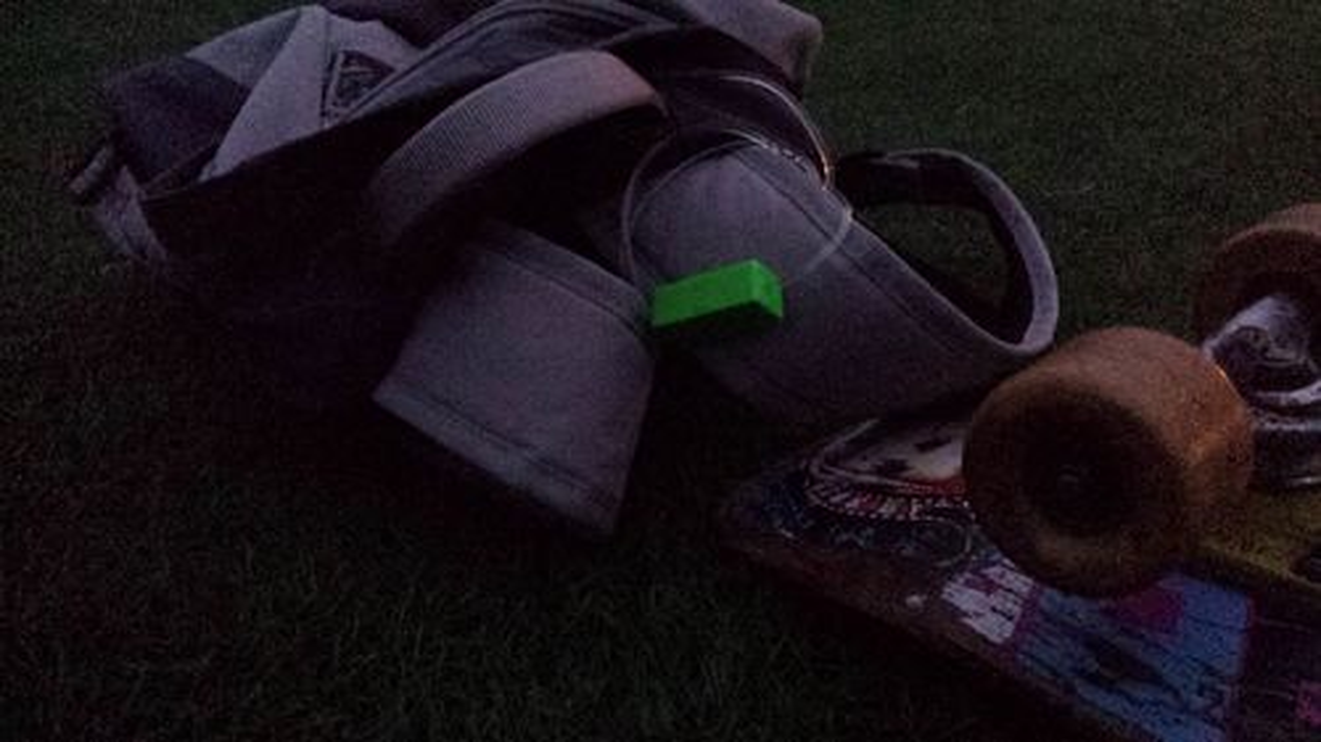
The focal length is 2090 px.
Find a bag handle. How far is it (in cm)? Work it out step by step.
Pixel: (495, 135)
Edges: (360, 215), (624, 64)
Apparent size = sqrt((624 - 360)^2 + (215 - 64)^2) = 304 px
Actual size ≈ 7.5 cm
Distance from the camera = focal length * actual size / apparent size = 2090 * 7.5 / 304 = 51.6 cm
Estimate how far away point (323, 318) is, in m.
0.519
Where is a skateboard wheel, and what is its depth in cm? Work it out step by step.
Pixel: (1108, 460)
Edges: (981, 521), (1237, 394)
Apparent size = sqrt((1237 - 981)^2 + (521 - 394)^2) = 286 px
Actual size ≈ 6.0 cm
Distance from the camera = focal length * actual size / apparent size = 2090 * 6.0 / 286 = 43.8 cm
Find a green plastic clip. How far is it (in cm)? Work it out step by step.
Pixel: (719, 302)
Edges: (653, 312), (783, 291)
Apparent size = sqrt((783 - 653)^2 + (312 - 291)^2) = 132 px
Actual size ≈ 3.2 cm
Distance from the camera = focal length * actual size / apparent size = 2090 * 3.2 / 132 = 50.7 cm
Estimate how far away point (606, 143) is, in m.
0.538
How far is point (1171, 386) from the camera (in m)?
0.437
